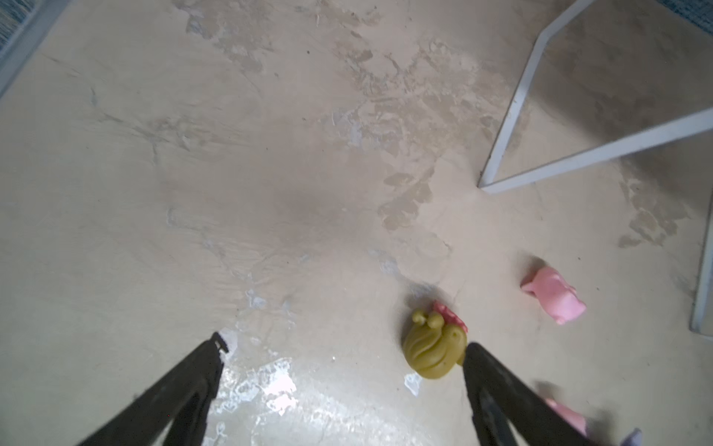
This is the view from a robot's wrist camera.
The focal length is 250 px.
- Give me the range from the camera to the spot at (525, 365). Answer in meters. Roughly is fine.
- approx. 0.23 meters
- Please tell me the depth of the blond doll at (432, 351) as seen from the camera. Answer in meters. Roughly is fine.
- approx. 0.18 meters
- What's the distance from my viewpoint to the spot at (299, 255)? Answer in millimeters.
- approx. 209 millimeters
